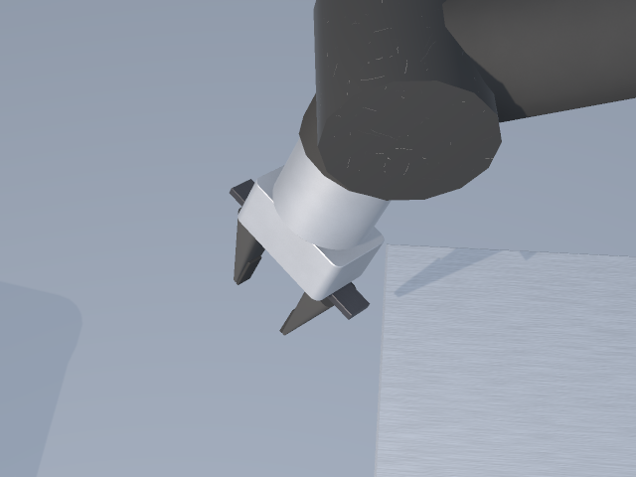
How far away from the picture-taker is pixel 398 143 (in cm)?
70.0

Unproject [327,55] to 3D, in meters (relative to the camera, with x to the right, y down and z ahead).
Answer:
(0.006, -0.109, 0.708)

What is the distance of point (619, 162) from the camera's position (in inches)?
81.29

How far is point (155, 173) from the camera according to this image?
6.788 feet

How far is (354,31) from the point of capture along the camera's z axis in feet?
2.28

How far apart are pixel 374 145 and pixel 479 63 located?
0.08 m

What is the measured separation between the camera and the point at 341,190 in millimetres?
761

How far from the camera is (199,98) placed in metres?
2.17

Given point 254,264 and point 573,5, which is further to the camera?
point 254,264

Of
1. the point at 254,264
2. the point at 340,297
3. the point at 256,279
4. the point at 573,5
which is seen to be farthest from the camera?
the point at 256,279

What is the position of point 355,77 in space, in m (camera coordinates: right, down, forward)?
(0.021, -0.091, 0.674)

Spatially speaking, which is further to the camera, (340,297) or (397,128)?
(340,297)

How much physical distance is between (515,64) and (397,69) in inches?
2.76

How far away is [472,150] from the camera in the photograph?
2.317 feet

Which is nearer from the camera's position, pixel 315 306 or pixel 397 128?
pixel 397 128

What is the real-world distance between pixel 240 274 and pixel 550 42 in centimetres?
32.5

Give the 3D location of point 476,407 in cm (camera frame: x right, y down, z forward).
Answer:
(13.1, 14.0, 98.9)

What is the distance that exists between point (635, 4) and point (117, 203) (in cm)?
146.4

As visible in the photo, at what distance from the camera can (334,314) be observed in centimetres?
188.9

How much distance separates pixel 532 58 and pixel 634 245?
1.34 meters

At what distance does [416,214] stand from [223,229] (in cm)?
32.5

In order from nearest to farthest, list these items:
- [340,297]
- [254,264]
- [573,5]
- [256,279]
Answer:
[573,5]
[340,297]
[254,264]
[256,279]

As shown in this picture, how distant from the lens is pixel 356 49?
0.69 metres
